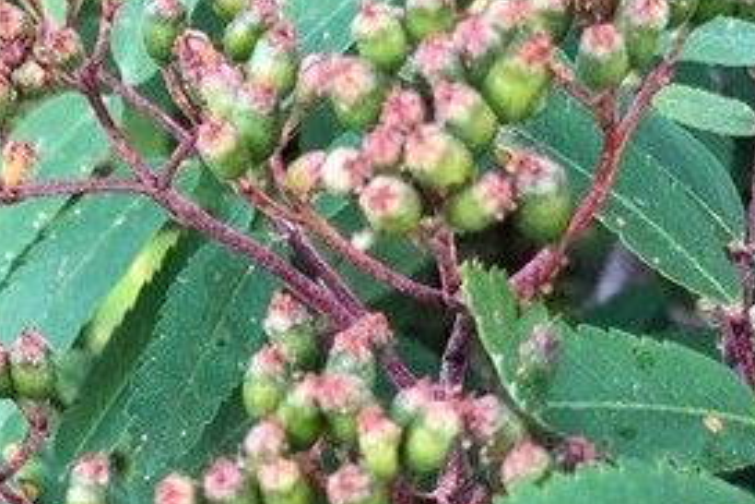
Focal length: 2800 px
**Depth of the cluster of unripe berries at x=421, y=84 from the viewer, in inches? A rough figure will do.**
13

